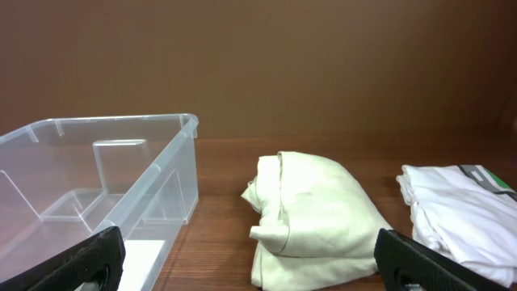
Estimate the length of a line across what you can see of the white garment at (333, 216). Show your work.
Physical size ≈ 13.2 cm
Opposite edges: (259, 225), (377, 211)
Apparent size = √((377 - 259)² + (225 - 211)²) = 119 px
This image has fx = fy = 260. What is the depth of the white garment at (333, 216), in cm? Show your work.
Depth = focal length × physical size / apparent size = 260 × 13.2 / 119 = 28.8 cm
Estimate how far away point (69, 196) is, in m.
0.447
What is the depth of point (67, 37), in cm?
54.8
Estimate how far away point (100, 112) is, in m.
0.623
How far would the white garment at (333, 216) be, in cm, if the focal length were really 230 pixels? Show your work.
Depth = focal length × physical size / apparent size = 230 × 13.2 / 119 = 25.5 cm
